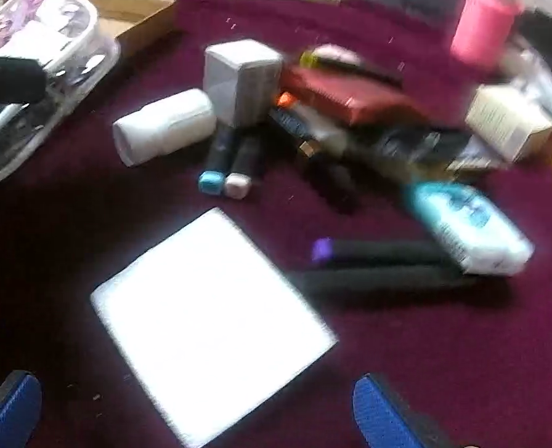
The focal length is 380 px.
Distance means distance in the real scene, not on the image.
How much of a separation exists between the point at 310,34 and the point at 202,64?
0.18 meters

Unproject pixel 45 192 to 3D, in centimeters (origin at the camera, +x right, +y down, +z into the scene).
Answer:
(-13.8, -2.2, 19.8)

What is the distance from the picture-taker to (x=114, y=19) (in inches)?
15.10

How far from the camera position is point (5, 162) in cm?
12.9

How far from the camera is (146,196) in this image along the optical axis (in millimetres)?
210

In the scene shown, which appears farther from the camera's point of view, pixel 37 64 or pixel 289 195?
pixel 289 195

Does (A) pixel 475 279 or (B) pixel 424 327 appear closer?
(B) pixel 424 327

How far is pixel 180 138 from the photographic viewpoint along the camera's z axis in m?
0.23

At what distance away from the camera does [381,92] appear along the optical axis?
0.838ft

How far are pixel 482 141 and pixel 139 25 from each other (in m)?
0.35

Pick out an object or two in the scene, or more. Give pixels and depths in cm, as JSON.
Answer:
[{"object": "grey cube", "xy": [243, 77], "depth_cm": 21.7}, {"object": "white bottle", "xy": [166, 126], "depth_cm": 21.8}, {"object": "pouch", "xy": [36, 32], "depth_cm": 13.4}]

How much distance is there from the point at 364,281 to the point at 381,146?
0.10 meters

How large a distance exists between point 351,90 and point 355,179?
0.06 metres

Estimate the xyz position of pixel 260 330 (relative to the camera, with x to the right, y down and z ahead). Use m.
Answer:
(-0.005, 0.041, 0.144)

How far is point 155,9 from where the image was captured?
37.1 cm

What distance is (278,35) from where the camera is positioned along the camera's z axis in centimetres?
41.4

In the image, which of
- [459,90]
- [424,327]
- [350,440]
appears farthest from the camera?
[459,90]

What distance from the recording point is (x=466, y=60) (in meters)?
0.51
